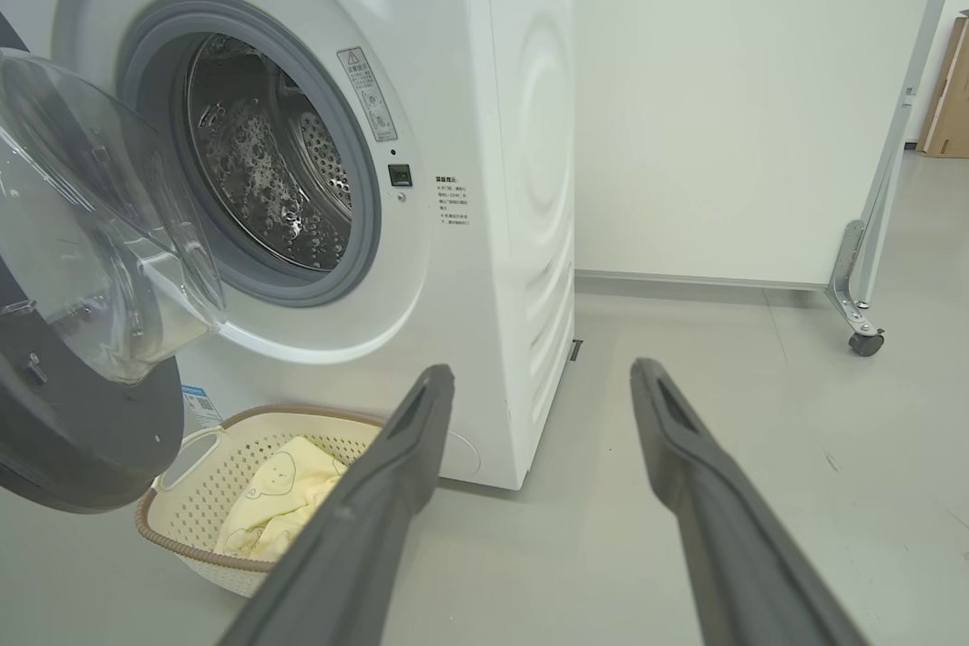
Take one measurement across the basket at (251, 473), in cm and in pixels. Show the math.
Physical size ≈ 22.5 cm
Edges: (184, 560), (303, 407)
Size in pixels = √((303 - 184)² + (560 - 407)²) = 194 px
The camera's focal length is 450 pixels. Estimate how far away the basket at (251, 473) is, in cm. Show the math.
Distance from the camera = focal length · physical size / size in pixels = 450 · 22.5 / 194 = 52.2 cm
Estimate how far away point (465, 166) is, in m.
0.403
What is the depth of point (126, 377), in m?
0.351
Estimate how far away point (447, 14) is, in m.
0.344
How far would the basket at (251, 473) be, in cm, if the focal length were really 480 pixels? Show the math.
Distance from the camera = focal length · physical size / size in pixels = 480 · 22.5 / 194 = 55.7 cm
